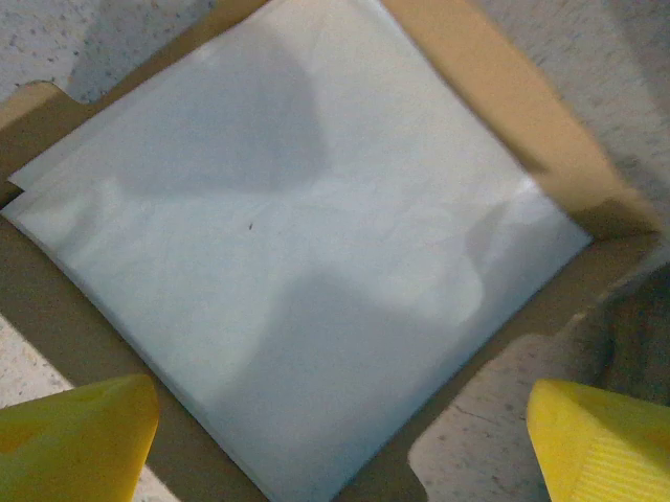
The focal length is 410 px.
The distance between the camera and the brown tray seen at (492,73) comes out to 18 cm.
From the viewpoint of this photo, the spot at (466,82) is 20 cm away.
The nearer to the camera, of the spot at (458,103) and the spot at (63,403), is the spot at (63,403).
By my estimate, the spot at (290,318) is 20 cm from the camera.
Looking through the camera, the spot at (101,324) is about 18 cm away.
